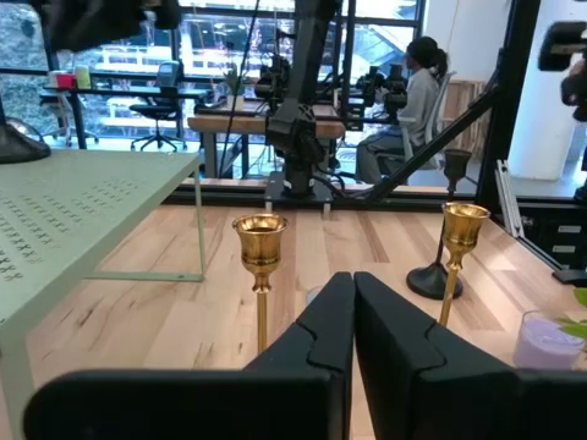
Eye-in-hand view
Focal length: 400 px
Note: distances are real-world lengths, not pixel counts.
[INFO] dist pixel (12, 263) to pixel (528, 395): 0.226 m
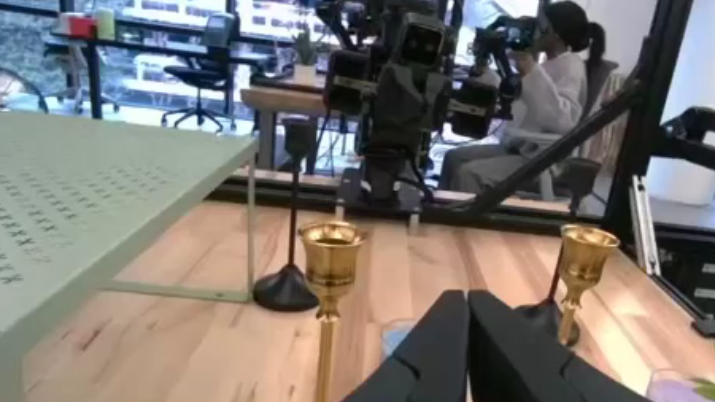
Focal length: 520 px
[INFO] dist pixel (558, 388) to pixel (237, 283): 0.498 m
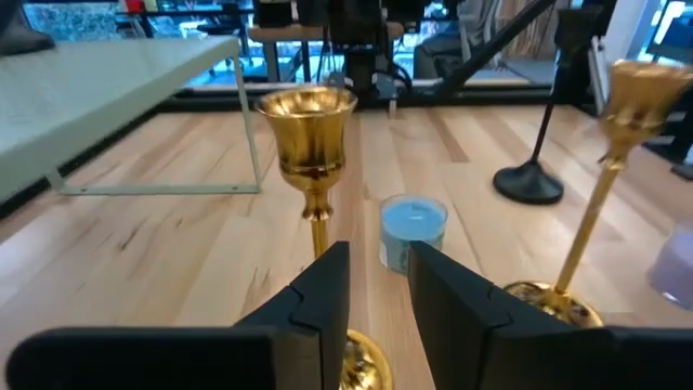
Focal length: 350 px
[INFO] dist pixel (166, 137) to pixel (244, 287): 0.370 m
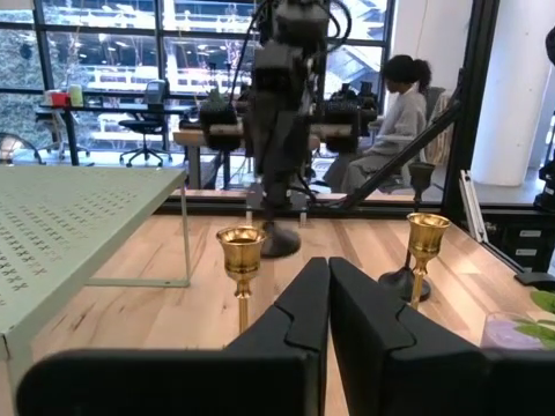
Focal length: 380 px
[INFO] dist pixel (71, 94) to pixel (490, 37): 3.628 m
